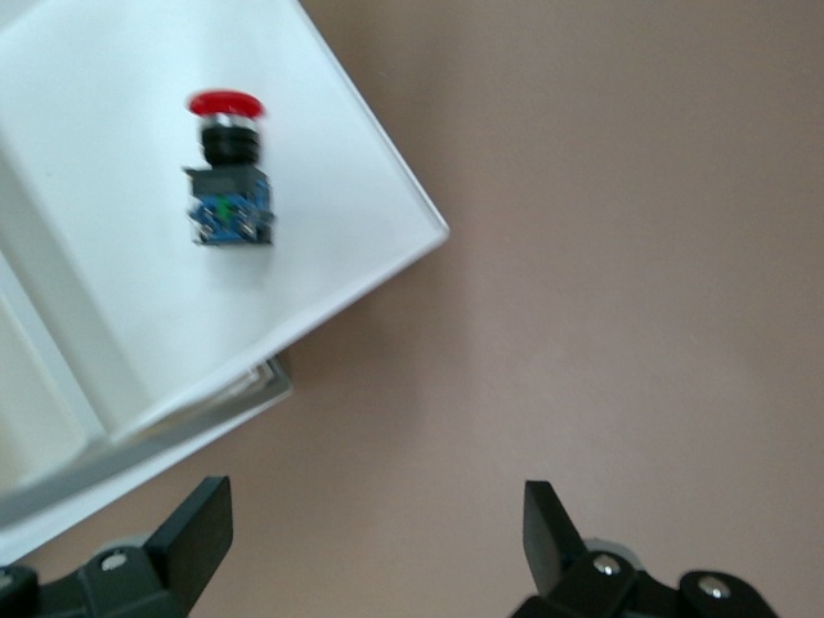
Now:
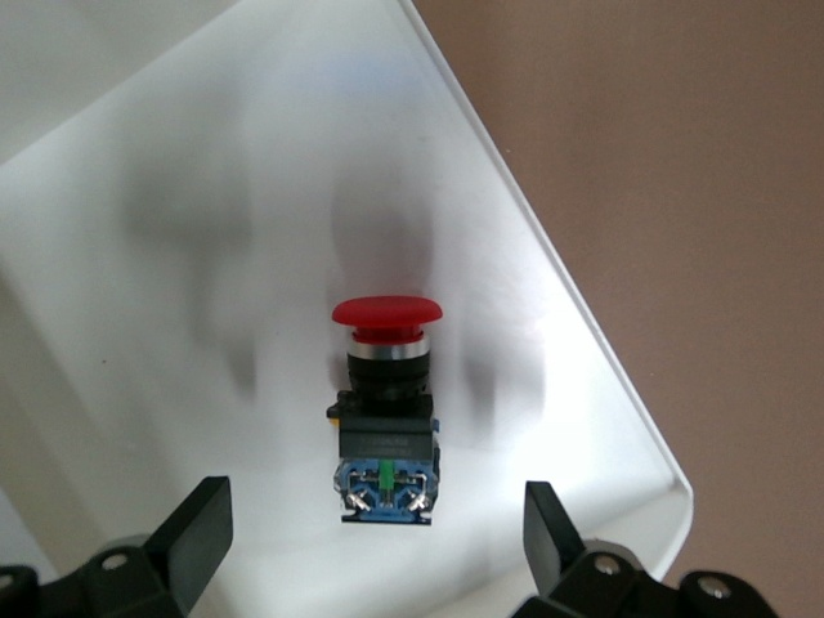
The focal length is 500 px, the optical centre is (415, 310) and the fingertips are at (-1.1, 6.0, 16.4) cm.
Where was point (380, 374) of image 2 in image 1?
[215, 134]
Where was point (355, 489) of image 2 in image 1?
[203, 221]
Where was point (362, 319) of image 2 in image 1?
[203, 100]
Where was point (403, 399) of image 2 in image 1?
[233, 155]
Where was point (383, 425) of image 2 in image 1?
[217, 170]
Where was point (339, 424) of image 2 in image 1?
[190, 173]
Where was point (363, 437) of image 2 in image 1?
[203, 178]
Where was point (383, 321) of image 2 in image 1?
[216, 100]
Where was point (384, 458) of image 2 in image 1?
[219, 195]
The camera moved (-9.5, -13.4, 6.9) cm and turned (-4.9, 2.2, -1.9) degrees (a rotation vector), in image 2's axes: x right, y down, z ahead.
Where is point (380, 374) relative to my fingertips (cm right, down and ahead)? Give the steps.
Match in image 1: (215, 134)
Lens distortion: small
With the camera's turn undone = (215, 134) rotated by (4.9, -2.2, 1.9) degrees = (192, 74)
Shift in y = 74 − 374 = -300 px
Pixels from centre = 74 − 310 = -236 px
Depth = (focal length × move down − pixels from centre × move ahead) ÷ shift = (500 × (-13.4) − (-236) × 6.9) ÷ (-300) = (-6700 − (-1628.4)) ÷ (-300) = -5071.6 ÷ (-300) = 16.9 cm
Right of the camera = (x − centre x) × depth ÷ focal length = (380 − 415) × 16.9 ÷ 500 = -1.2 cm
Down from the camera = (y − centre y) × depth ÷ focal length = (374 − 310) × 16.9 ÷ 500 = 2.2 cm
Offset = (right, down, depth) − fingertips = (-1.2, 2.2, 16.9) − (-1.1, 6.0, 16.4) = (-0.1, -3.8, 0.5) cm
Between the fingers? no
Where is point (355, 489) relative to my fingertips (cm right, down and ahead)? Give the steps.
Match in image 1: (203, 221)
Lens distortion: small
With the camera's turn undone = (203, 221) rotated by (4.9, -2.2, 1.9) degrees = (179, 166)
Shift in y = 166 − 489 = -323 px
Pixels from centre = 166 − 310 = -144 px
Depth = (focal length × move down − pixels from centre × move ahead) ÷ shift = (500 × (-13.4) − (-144) × 6.9) ÷ (-323) = (-6700 − (-993.6)) ÷ (-323) = -5706.4 ÷ (-323) = 17.7 cm
Right of the camera = (x − centre x) × depth ÷ focal length = (355 − 415) × 17.7 ÷ 500 = -2.1 cm
Down from the camera = (y − centre y) × depth ÷ focal length = (489 − 310) × 17.7 ÷ 500 = 6.3 cm
Offset = (right, down, depth) − fingertips = (-2.1, 6.3, 17.7) − (-1.1, 6.0, 16.4) = (-1.0, 0.3, 1.3) cm
Between the fingers? maybe
